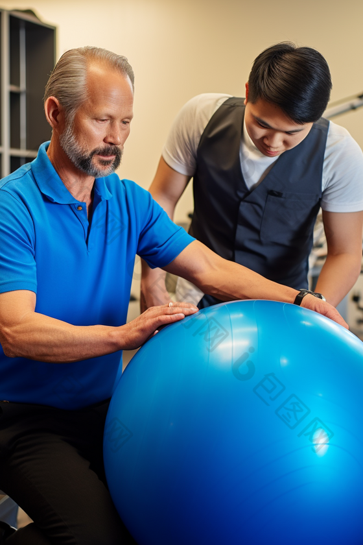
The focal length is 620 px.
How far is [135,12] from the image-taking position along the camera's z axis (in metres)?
4.88

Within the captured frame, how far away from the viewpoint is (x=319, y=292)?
1.63m

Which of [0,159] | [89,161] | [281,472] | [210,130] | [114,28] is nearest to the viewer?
[281,472]

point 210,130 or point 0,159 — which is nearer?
point 210,130

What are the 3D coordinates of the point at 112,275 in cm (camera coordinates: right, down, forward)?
(-15, 1, 130)

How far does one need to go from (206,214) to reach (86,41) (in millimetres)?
3933

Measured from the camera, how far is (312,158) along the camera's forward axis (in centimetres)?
155

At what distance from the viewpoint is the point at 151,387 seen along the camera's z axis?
3.03 ft

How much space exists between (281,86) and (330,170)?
0.36 meters

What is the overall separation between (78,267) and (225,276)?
13.8 inches

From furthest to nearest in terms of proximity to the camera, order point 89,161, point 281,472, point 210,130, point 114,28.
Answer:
point 114,28
point 210,130
point 89,161
point 281,472

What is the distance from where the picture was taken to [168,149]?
5.54 ft

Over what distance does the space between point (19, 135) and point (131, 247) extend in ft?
7.67

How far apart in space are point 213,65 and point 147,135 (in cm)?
75

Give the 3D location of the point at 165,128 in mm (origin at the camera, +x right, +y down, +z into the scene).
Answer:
(-126, -1138, 4929)

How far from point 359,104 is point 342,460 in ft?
9.03

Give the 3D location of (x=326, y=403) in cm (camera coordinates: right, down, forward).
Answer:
(20, 18, 85)

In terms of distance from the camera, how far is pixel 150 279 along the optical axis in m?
1.64

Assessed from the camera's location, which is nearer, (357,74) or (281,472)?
(281,472)

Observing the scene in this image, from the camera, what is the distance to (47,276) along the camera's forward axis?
3.95 feet

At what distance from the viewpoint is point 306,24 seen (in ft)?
14.3

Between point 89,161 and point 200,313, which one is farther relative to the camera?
point 89,161

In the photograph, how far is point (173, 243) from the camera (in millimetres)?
1396
